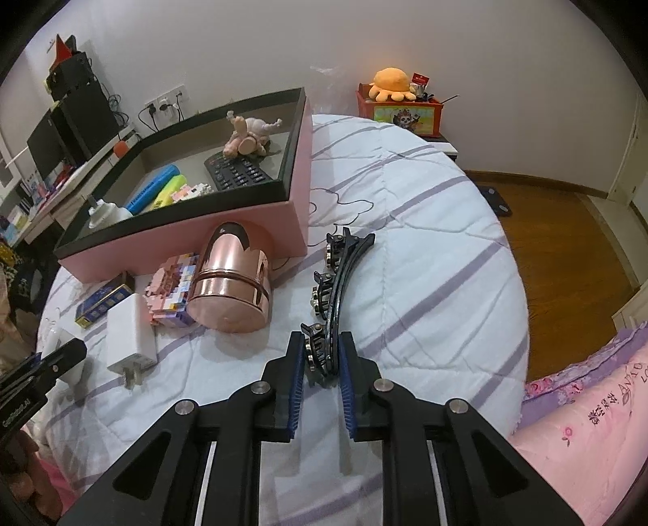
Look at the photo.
[INFO] depth margin the point at [318, 273] over the point at [253, 204] (cm): 2.4
[INFO] more distant: the point at [307, 228] or the point at [218, 235]: point at [307, 228]
[INFO] distance the point at [416, 295] to the point at [253, 204] (cm): 10.5
[INFO] range to the point at [149, 242] (cm): 15.1
[INFO] camera depth of the point at [416, 295] (cm): 13.5
[INFO] viewer distance to the point at [135, 245] (cm): 15.2
